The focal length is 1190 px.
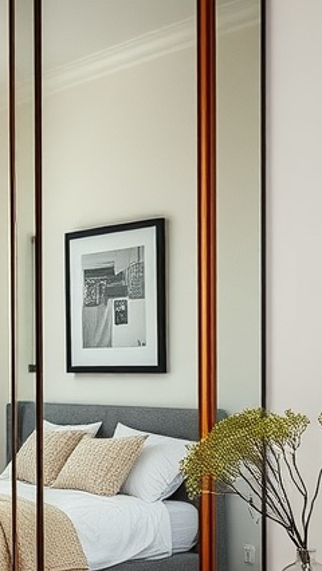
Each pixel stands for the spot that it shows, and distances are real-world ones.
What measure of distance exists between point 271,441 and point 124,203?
0.94 m

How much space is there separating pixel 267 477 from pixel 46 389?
80cm

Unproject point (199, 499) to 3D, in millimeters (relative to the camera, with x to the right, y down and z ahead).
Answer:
(124, 686, 3791)

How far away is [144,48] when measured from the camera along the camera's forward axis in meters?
3.94

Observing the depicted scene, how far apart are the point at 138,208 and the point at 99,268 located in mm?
231

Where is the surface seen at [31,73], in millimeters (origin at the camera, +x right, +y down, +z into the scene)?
(-432, -704, 4011)

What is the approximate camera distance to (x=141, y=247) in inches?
152

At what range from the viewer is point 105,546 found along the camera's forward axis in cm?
382

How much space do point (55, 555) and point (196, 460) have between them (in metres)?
0.82

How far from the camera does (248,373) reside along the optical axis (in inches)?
148

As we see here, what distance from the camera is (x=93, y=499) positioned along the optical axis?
385 centimetres

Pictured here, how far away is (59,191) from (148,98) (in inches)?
16.3

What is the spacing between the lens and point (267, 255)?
376 centimetres

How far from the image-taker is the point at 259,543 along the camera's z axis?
12.2 ft

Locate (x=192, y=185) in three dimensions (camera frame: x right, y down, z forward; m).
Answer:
(0.10, -0.32, 3.90)

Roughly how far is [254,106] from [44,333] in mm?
989

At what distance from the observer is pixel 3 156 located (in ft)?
13.1

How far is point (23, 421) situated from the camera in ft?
12.9
